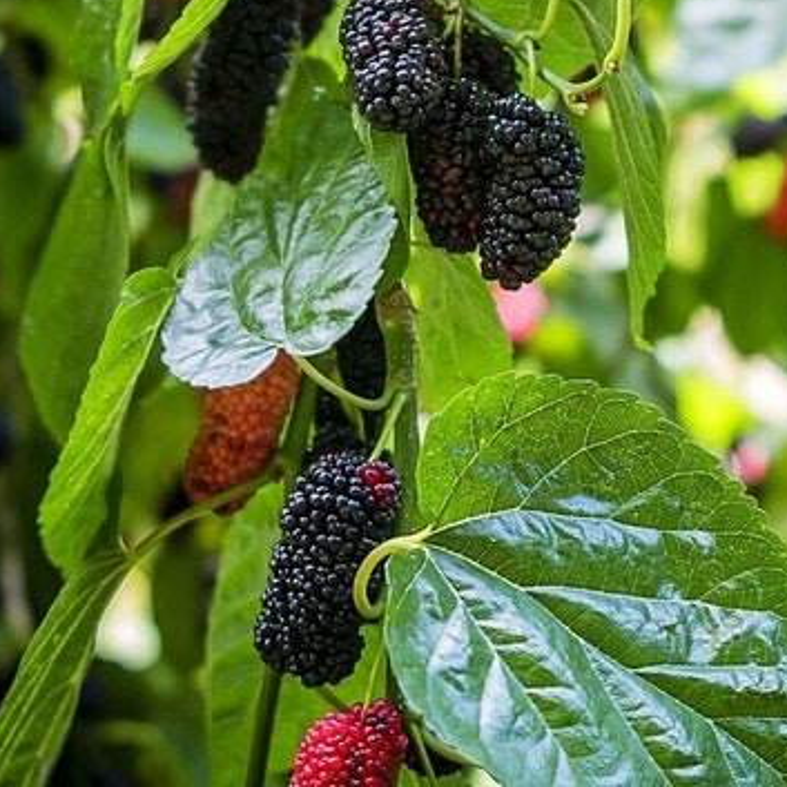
What is the true 3D distance from the green leaf @ 607,603 to the dark purple mulberry @ 324,567? A rough figure will do. Tell me briefly. -> approx 3 cm
What does the dark purple mulberry @ 324,567 measure lengthwise? A rough figure will do. Tell me briefly. -> About 3 cm.
